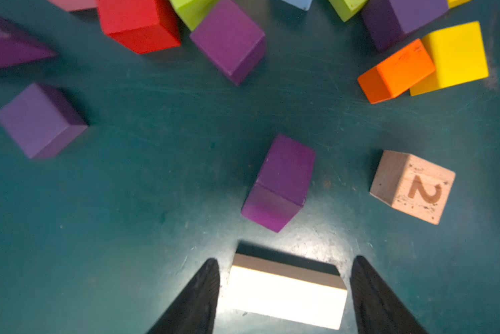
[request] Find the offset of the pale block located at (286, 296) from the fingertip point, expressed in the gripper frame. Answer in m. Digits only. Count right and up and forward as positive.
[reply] +0.003, -0.055, +0.024
